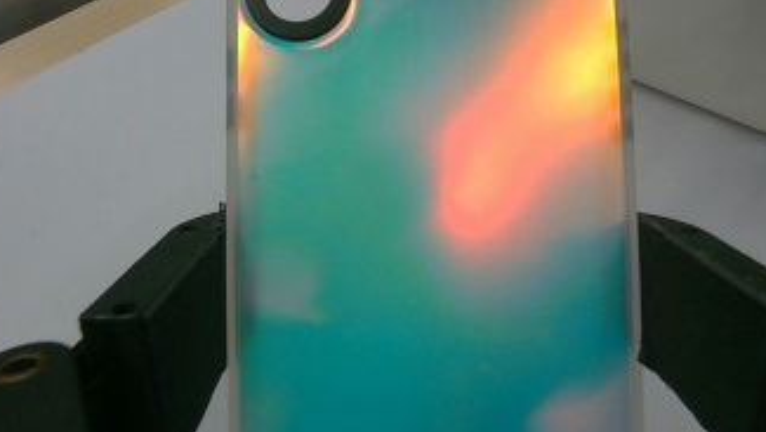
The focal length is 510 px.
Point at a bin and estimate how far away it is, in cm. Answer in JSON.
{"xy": [750, 29], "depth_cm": 23.5}
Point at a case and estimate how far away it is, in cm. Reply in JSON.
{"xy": [432, 216], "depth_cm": 8.2}
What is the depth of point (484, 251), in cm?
8.3
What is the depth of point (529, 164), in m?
0.08
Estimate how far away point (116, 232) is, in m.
0.24
